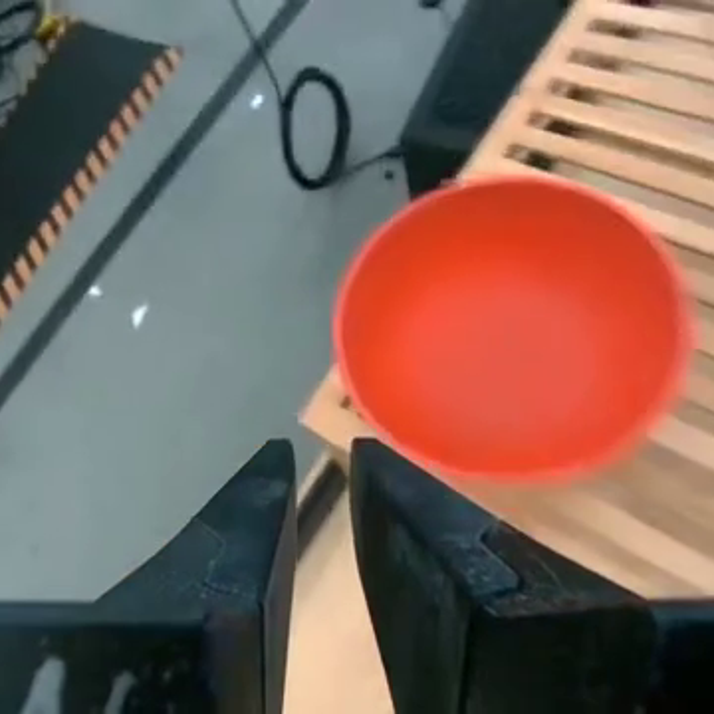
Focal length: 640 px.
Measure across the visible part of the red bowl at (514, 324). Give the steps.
Physical size ≈ 14.8 cm
Edges: (334, 329), (691, 329)
Apparent size = 691 − 334 = 357 px
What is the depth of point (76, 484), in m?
1.559
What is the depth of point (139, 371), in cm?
163.0
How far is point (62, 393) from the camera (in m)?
1.678
